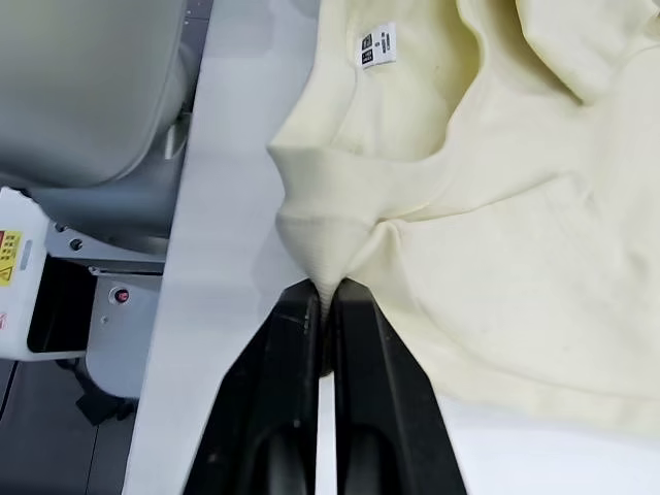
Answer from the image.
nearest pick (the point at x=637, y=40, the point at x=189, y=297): point at x=189, y=297
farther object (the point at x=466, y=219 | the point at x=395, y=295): point at x=466, y=219
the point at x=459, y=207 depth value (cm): 13.3
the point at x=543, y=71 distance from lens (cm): 15.4
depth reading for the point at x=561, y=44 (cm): 14.9
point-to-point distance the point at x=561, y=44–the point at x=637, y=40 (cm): 5.6
